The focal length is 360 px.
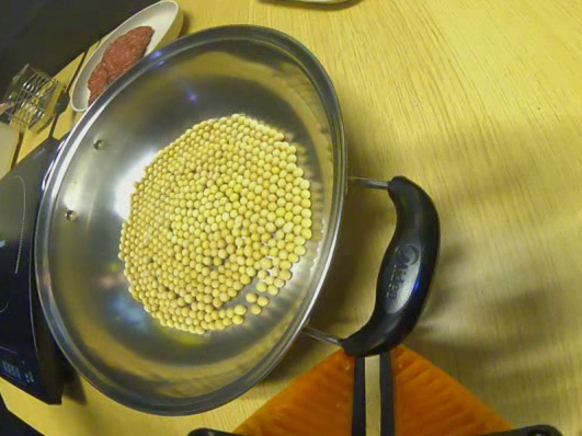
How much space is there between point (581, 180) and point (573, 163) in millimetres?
13

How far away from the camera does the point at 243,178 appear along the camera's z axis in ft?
0.782

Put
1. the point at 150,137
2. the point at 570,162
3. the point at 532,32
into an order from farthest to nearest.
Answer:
the point at 150,137, the point at 532,32, the point at 570,162

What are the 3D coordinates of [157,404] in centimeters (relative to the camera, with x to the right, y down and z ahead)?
(-7.9, 11.4, 15.8)

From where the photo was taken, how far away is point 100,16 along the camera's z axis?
501mm

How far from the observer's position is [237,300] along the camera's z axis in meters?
0.217

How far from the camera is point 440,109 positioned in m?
0.204

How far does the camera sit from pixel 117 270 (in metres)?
0.269

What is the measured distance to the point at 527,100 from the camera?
17.6cm

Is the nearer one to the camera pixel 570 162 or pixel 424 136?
pixel 570 162

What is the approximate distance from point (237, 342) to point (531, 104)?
25.1 cm

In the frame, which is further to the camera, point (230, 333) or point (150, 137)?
point (150, 137)

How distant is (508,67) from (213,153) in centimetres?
22.6

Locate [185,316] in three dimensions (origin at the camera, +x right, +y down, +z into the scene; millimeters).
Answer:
(-75, 76, 229)

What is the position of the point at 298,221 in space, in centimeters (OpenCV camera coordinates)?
(0.4, 0.3, 21.1)

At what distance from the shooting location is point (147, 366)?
0.664 ft

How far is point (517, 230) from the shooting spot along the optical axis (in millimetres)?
161

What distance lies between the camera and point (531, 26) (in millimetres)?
185

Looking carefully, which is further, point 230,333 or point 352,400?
point 230,333

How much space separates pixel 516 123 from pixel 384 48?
0.127 m

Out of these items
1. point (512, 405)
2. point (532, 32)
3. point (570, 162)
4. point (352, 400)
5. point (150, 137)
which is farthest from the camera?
point (150, 137)

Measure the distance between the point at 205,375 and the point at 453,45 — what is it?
1.001ft

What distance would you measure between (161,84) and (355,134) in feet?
0.560
